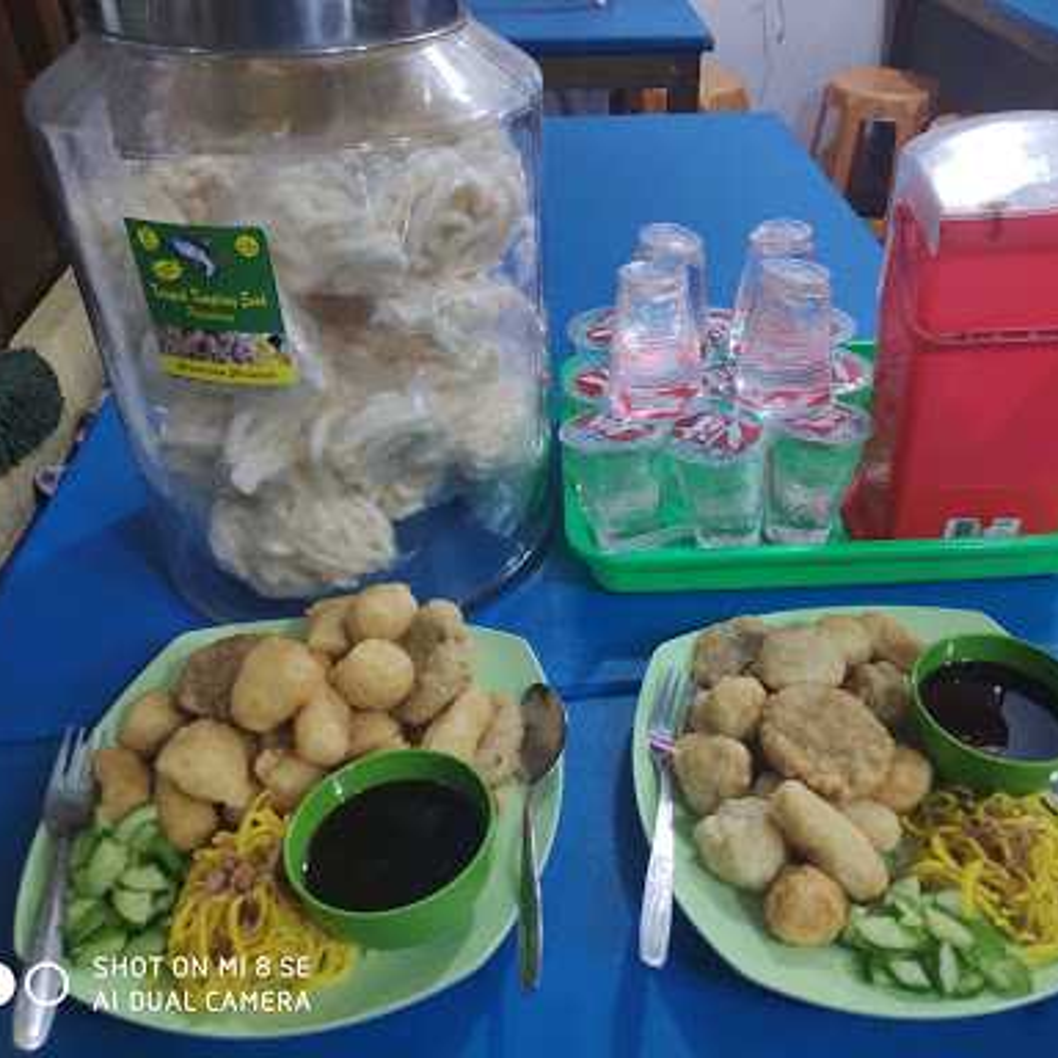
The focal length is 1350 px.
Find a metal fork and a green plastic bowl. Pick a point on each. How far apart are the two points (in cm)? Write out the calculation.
Metal fork: at (50, 913), depth ≈ 66.5 cm
Green plastic bowl: at (409, 916), depth ≈ 62.0 cm
Offset across the image ≈ 18.5 cm
Depth offset = 66.5 − 62.0 = 4.5 cm
Distance = √(offset across the image² + depth offset²) = √(18.5² + 4.5²) = 19.0 cm
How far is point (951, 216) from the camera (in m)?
0.76
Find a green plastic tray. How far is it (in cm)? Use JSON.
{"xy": [852, 557], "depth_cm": 89.5}
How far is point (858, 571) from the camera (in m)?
0.91
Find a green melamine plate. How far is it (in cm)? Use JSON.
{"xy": [373, 968], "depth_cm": 65.7}
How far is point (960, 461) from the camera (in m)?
0.88
